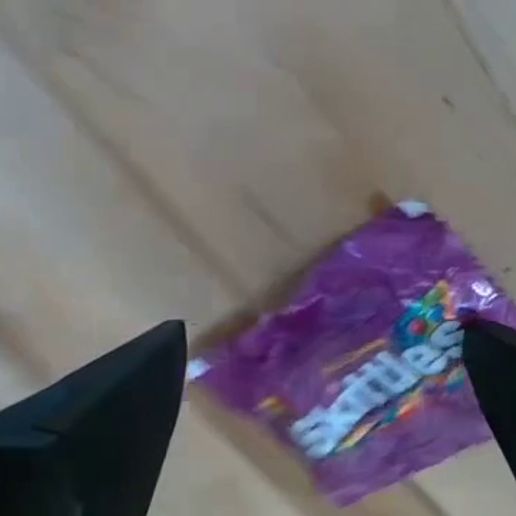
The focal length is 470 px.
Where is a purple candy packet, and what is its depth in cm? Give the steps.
Location: (343, 371)
Edge pixels: (306, 278), (452, 455)
Apparent span = √((452 − 306)² + (455 − 278)²) = 229 px
Real span ≈ 6.8 cm
Depth = focal length × real span ÷ apparent span = 470 × 6.8 ÷ 229 = 14.0 cm
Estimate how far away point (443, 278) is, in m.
0.12
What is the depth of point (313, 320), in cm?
13.1
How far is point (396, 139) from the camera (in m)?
0.11
